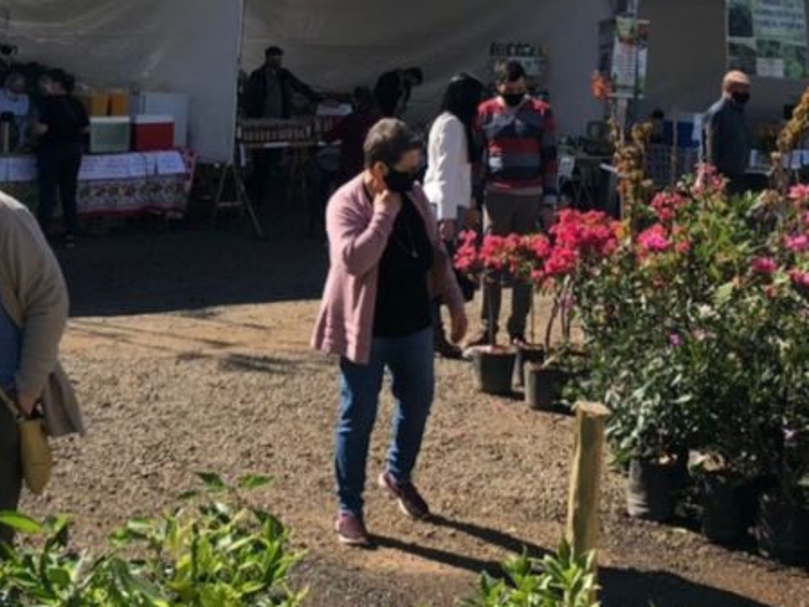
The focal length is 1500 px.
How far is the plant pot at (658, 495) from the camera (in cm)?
585.2
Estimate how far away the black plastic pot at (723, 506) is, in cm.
559.0
